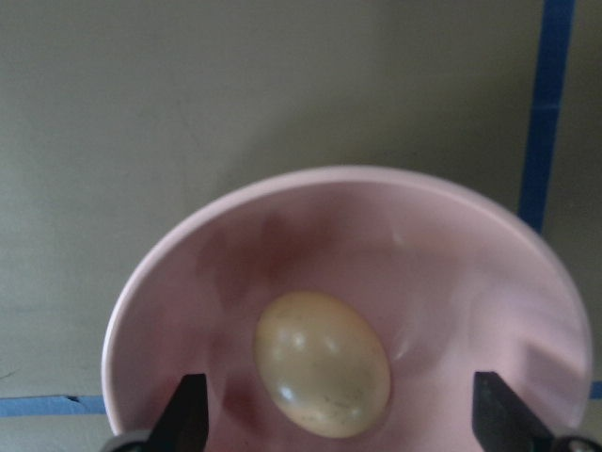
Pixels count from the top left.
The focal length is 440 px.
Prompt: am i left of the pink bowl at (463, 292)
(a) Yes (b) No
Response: a

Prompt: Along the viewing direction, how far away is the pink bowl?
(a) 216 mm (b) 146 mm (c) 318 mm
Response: b

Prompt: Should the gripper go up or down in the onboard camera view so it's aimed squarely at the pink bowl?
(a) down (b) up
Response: b

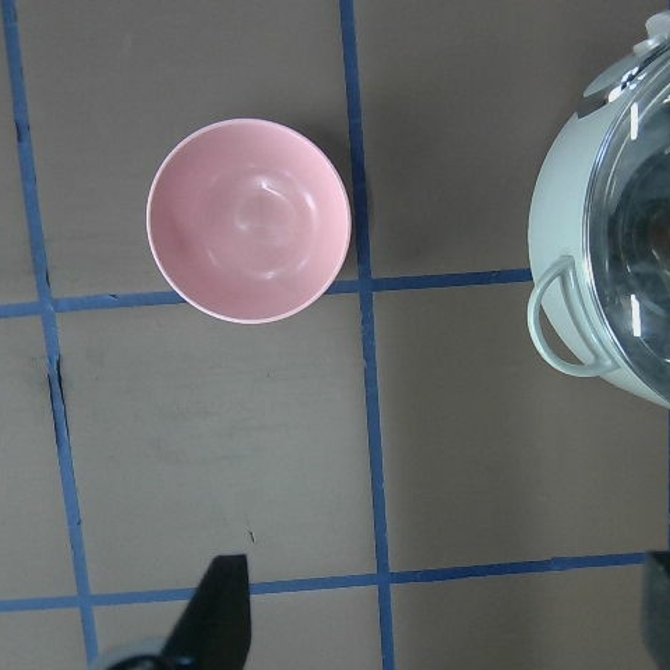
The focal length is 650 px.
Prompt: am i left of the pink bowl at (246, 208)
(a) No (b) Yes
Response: a

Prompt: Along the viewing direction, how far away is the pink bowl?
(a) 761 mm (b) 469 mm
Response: b

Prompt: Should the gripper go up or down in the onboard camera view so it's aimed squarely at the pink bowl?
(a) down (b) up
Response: b

